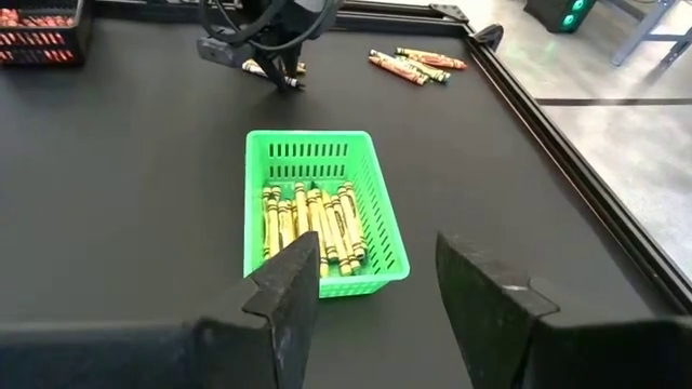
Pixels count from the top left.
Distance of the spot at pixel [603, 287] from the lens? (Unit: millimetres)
about 332 mm
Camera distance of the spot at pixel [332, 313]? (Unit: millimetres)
about 279 mm
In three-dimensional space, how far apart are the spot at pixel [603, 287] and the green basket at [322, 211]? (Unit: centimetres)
about 27.7 cm
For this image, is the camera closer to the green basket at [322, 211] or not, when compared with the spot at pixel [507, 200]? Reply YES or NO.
YES
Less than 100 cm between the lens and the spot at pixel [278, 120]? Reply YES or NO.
YES
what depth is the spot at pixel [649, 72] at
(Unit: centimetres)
about 259.3 cm
